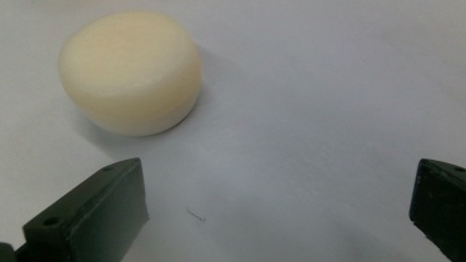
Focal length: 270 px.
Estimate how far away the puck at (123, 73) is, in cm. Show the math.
Real span ≈ 6.4 cm
Edges: (59, 73), (201, 73)
Span in pixels = 201 − 59 = 142 px
Distance = focal length × real span / span in pixels = 270 × 6.4 / 142 = 12.2 cm
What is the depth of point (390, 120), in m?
0.155
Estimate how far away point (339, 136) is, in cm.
14.9
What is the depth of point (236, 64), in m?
0.173
